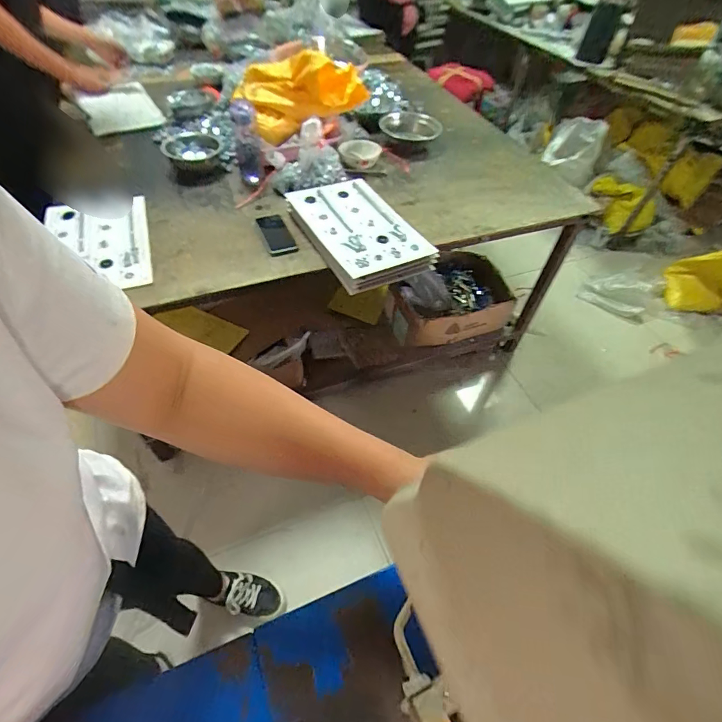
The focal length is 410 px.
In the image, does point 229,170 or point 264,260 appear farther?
point 229,170

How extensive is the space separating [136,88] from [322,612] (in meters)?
2.201

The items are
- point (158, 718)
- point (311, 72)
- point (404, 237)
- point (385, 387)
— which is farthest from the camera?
point (385, 387)

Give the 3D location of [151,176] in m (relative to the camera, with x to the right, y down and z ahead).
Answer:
(-0.703, -0.620, 1.373)

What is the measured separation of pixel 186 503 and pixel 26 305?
4.488ft

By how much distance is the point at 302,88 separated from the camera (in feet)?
5.078

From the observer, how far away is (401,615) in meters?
0.353

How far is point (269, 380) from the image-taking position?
1.252 ft

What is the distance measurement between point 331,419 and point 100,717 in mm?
316

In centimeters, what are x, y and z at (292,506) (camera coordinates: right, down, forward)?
(-23.5, 49.9, 140.8)

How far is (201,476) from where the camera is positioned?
1439 mm

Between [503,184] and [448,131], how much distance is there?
0.394 meters

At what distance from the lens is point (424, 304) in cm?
170.0

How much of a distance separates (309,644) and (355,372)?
4.693 feet

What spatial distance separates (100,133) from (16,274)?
181.9cm

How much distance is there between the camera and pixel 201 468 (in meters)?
1.436

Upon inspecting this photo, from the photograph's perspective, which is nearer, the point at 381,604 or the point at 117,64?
the point at 381,604

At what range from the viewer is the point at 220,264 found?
1122 millimetres

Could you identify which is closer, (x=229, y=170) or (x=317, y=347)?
(x=229, y=170)

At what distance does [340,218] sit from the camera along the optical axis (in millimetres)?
1139

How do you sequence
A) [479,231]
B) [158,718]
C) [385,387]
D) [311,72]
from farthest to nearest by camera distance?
[385,387] → [311,72] → [479,231] → [158,718]

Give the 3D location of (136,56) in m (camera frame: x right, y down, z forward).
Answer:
(-1.134, -1.535, 2.069)

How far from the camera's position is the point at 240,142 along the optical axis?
1.348 metres
